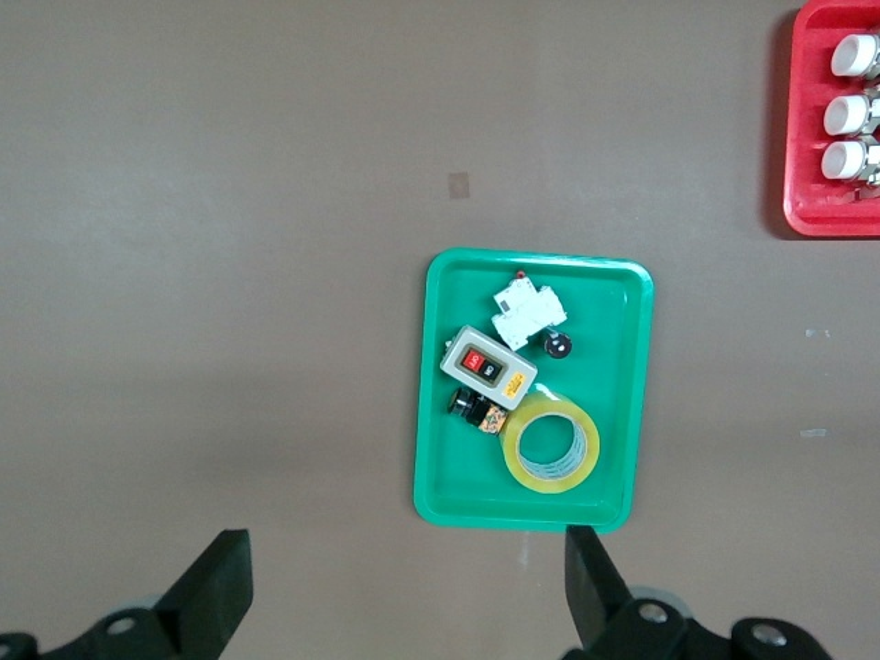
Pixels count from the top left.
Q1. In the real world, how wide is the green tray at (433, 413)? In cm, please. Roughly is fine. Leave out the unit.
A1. 27

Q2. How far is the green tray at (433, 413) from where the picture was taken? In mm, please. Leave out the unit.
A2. 632

